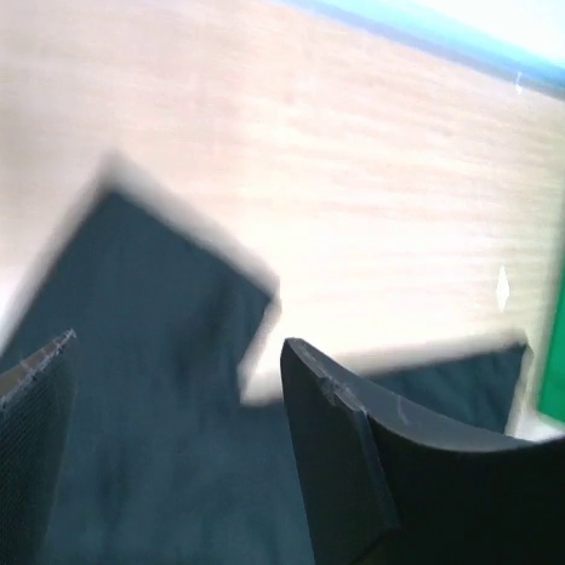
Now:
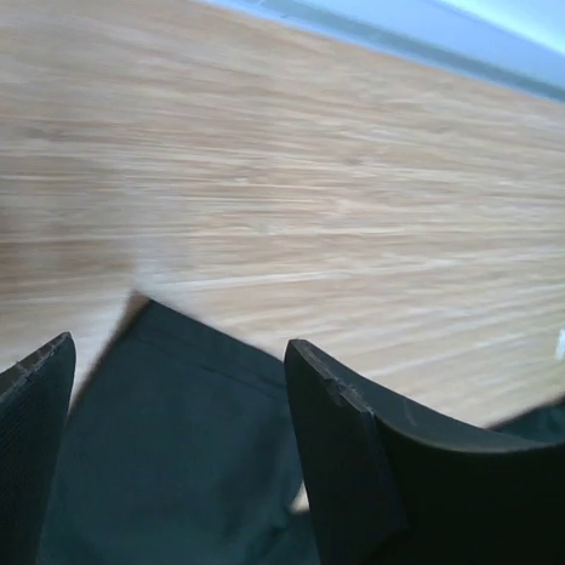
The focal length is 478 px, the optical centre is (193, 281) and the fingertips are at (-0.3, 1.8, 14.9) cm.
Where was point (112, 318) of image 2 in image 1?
[77, 183]
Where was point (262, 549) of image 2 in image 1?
[214, 401]
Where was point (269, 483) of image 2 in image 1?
[216, 339]
